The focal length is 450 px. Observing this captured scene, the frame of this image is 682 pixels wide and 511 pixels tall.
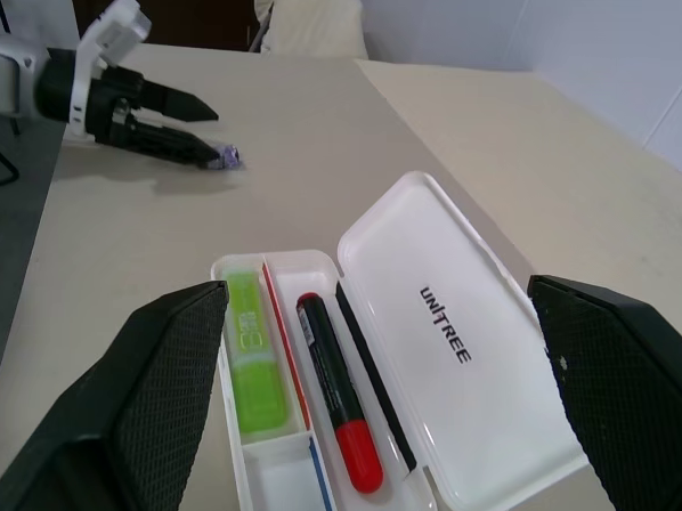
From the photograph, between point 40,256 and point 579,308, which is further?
point 40,256

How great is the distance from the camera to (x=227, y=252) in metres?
0.346

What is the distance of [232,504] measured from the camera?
0.213 metres

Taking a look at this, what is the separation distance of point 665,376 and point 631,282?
40.0 cm

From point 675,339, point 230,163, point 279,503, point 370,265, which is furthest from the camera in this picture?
point 230,163

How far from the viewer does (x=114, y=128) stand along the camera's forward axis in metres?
0.361

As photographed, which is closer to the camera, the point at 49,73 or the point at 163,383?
the point at 163,383

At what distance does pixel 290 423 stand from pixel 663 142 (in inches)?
27.73

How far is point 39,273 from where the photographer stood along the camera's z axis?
303 mm

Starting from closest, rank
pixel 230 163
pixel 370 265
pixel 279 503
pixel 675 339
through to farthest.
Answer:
pixel 675 339
pixel 279 503
pixel 370 265
pixel 230 163

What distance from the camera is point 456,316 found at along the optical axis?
0.242 m

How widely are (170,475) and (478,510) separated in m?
0.182

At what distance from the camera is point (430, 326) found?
252 mm

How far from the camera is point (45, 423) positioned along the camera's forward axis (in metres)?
0.057

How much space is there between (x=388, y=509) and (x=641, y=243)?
39.4 centimetres

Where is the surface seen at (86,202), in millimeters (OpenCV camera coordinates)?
(-207, -43, 364)

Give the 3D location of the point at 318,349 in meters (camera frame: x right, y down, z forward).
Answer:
(-0.014, 0.057, 0.272)

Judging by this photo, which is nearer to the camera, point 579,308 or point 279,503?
point 579,308

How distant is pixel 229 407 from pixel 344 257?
5.02 inches

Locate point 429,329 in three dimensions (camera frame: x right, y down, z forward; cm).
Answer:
(5.0, 4.2, 25.3)

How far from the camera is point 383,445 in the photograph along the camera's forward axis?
0.243m

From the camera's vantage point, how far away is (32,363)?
10.00 inches

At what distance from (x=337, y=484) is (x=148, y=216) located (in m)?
0.254
